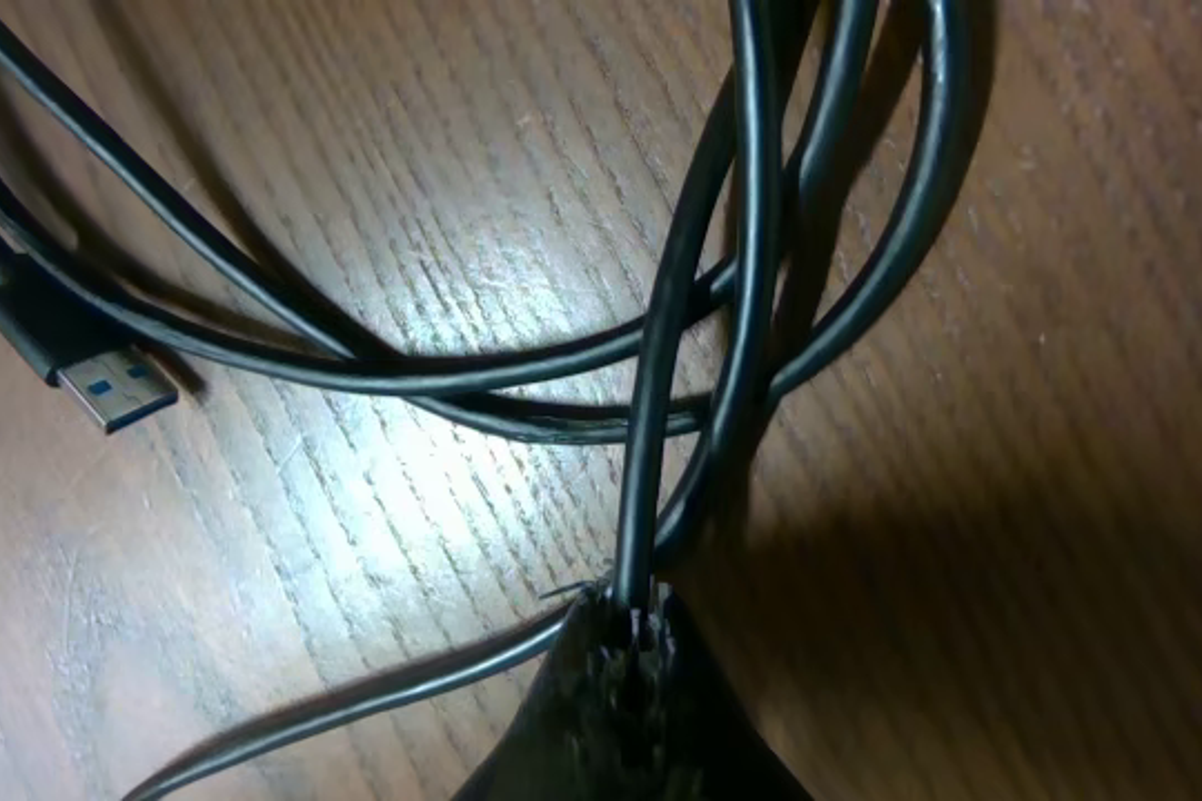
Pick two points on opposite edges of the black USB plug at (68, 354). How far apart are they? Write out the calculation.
Actual span: about 1.4 cm
Opposite edges: (46, 383), (101, 315)
Span in the image = sqrt((101 - 46)^2 + (383 - 315)^2) = 87 px
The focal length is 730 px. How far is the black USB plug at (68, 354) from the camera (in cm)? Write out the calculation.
Depth = focal length * actual span / span in the image = 730 * 1.4 / 87 = 11.7 cm
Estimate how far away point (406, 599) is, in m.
0.12
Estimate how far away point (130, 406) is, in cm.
12.0
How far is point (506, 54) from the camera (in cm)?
9.8
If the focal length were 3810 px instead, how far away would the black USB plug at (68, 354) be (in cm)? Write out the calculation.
Depth = focal length * actual span / span in the image = 3810 * 1.4 / 87 = 61.3 cm
